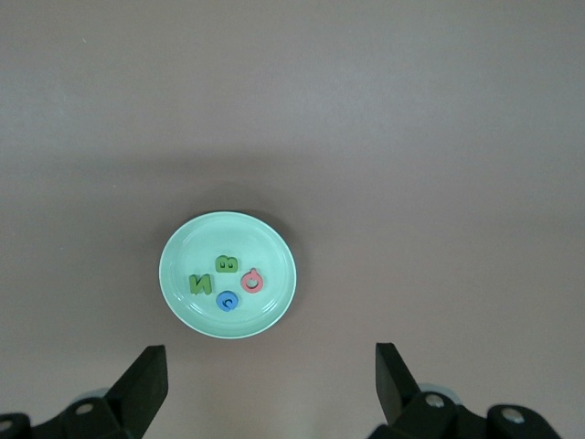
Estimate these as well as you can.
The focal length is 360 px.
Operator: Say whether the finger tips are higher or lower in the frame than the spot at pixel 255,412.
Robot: higher
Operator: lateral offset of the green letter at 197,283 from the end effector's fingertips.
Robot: 13.1 centimetres to the left
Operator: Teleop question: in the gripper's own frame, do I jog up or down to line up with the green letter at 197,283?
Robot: down
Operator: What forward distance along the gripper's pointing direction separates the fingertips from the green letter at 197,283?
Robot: 36.4 centimetres
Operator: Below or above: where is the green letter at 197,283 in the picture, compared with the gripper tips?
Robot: above
